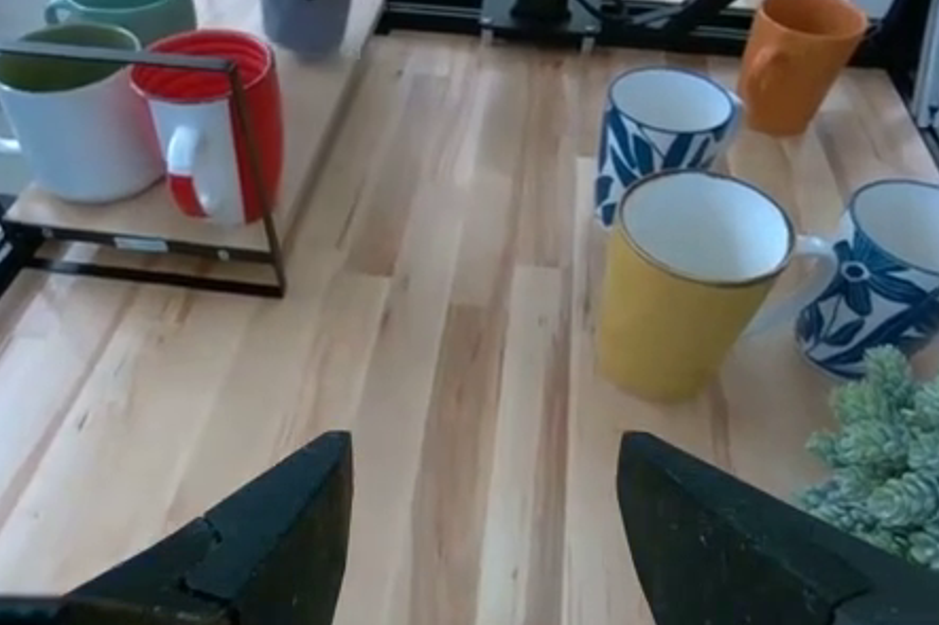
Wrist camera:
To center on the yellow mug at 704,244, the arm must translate right.
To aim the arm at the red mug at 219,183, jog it 5.6 in left and 0.2 in up.
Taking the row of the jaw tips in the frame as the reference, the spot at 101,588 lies below it.
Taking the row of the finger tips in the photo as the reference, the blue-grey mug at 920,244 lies above it.
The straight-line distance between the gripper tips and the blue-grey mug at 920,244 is 16.6 in.
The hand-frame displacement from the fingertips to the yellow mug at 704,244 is 5.9 in right, 1.1 in down and 12.1 in forward.
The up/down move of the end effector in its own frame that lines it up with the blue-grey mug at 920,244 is 1.1 in down.
